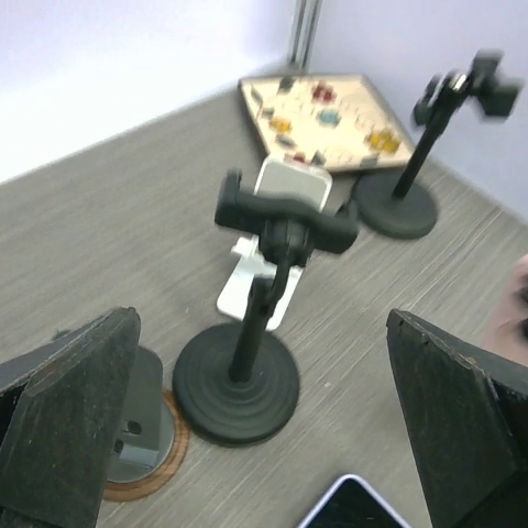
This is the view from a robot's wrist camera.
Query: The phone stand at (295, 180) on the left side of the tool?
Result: No
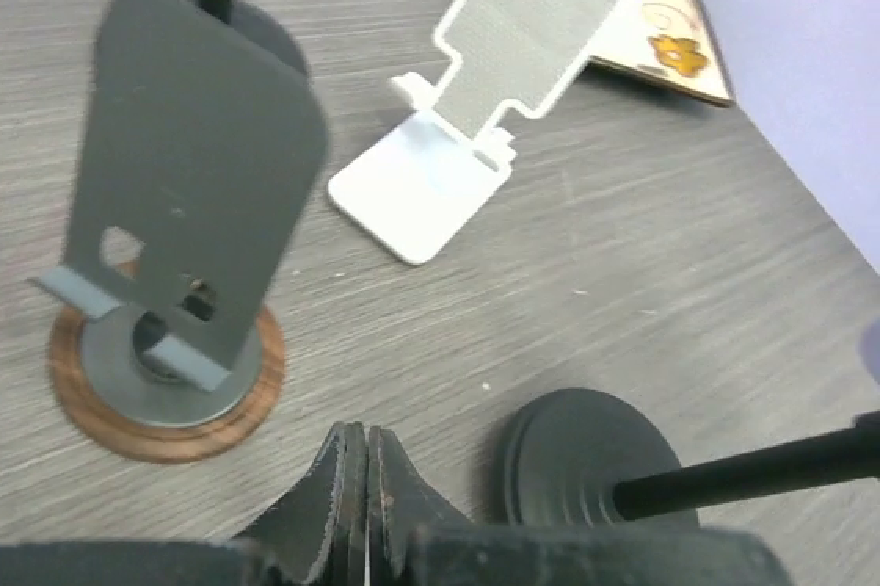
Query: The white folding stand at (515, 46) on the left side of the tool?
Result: No
